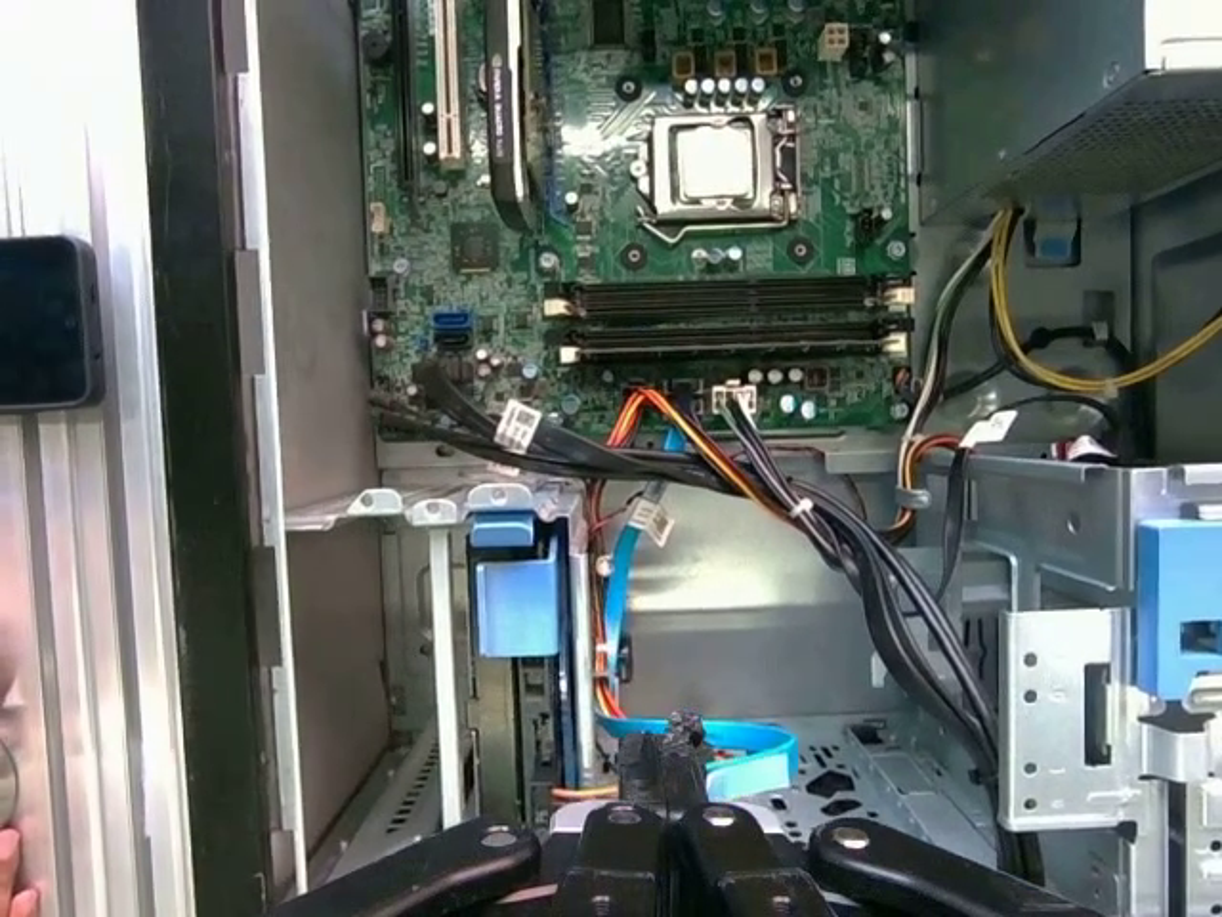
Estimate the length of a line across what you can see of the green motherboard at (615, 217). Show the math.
Real size ≈ 24.1 cm
Opposite edges: (369, 217), (907, 217)
Size in pixels = 907 - 369 = 538 px
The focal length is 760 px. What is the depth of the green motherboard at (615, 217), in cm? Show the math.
Distance from the camera = focal length * real size / size in pixels = 760 * 24.1 / 538 = 34.0 cm
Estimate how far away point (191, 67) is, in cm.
18.2
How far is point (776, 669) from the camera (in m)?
0.37
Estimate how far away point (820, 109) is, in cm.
33.6
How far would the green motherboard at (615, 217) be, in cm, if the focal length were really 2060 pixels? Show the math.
Distance from the camera = focal length * real size / size in pixels = 2060 * 24.1 / 538 = 92.3 cm
